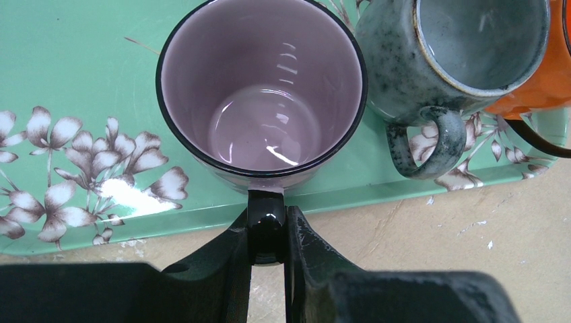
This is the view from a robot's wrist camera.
### Imagine showing someone this image flipped left-to-right; which object would they see farther left, the speckled grey mug at pixel (458, 47) or the glossy black handle at pixel (267, 225)? Format: JSON
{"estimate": "the speckled grey mug"}

### After trading the spots of the glossy black handle at pixel (267, 225) and the orange mug at pixel (539, 95), which way would the orange mug at pixel (539, 95) have moved in the picture, right or left? Format: JSON
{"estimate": "left"}

### If I tell someone to run a cable straight from the camera to one object, which needs less cable, the orange mug at pixel (539, 95) or the glossy black handle at pixel (267, 225)? Format: JSON
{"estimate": "the glossy black handle"}

### The speckled grey mug at pixel (458, 47) lands on which side, left or right, if the image is flipped side-to-side? Format: JSON
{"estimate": "left"}

